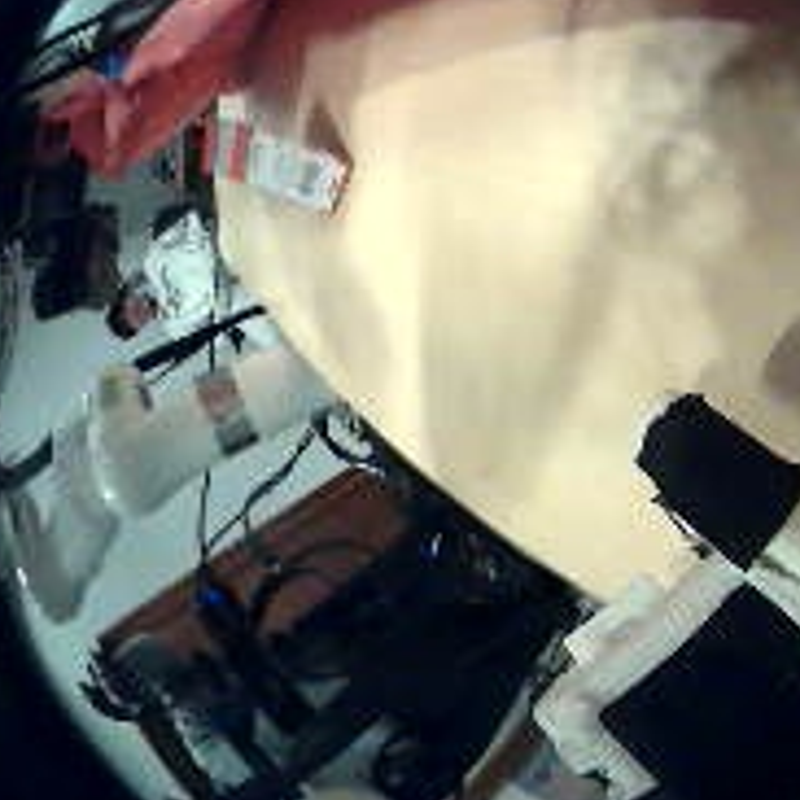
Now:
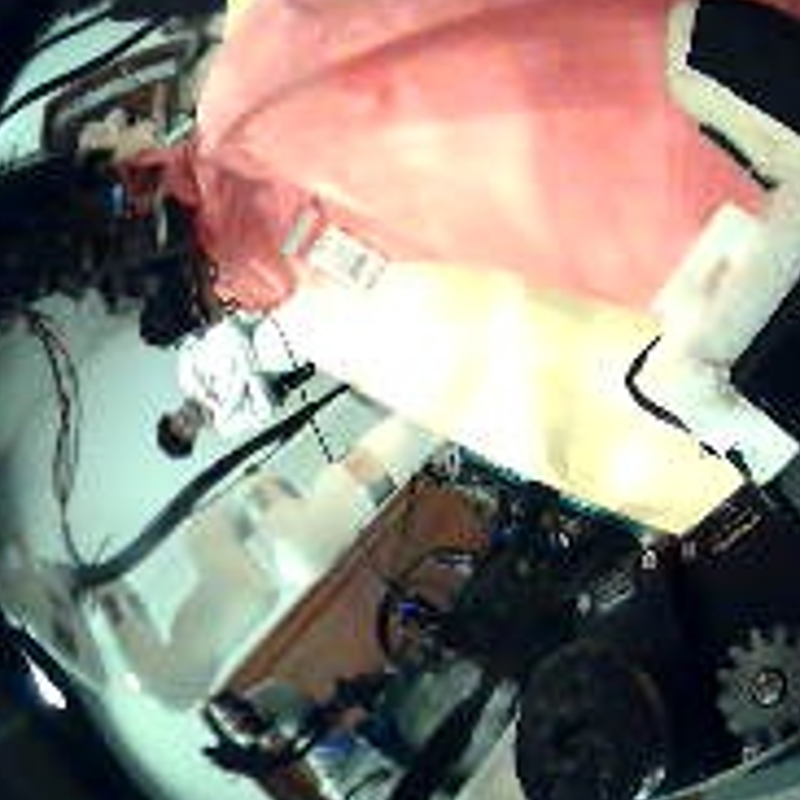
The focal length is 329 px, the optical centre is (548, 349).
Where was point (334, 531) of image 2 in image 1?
[163, 459]
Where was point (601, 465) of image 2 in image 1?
[504, 448]
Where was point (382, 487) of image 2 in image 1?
[236, 432]
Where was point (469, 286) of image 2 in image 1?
[353, 89]
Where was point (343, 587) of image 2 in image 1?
[259, 560]
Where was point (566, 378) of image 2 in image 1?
[451, 231]
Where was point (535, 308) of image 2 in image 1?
[421, 89]
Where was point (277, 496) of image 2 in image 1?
[125, 397]
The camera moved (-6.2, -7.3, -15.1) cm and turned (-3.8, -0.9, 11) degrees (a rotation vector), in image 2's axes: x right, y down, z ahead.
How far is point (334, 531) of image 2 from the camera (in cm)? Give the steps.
In image 1: (163, 459)
Lens distortion: too large to triangulate
Estimated depth ≈ 34.3 cm
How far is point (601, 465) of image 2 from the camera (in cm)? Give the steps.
In image 1: (504, 448)
Lens distortion: small
Without the rotation = (504, 448) rotated by (3.8, 0.9, -11) degrees = (527, 431)
Disparity in x = 527 - 601 = -74 px
Pixels from centre = 527 - 548 = -21 px
Depth = (focal length · move right - pixels from centre · move ahead) / disparity = (329 · (-6.2) - (-21) · (-15.1)) / (-74) = (-2039.8 - 317.1) / (-74) = -2356.9 / (-74) = 31.9 cm
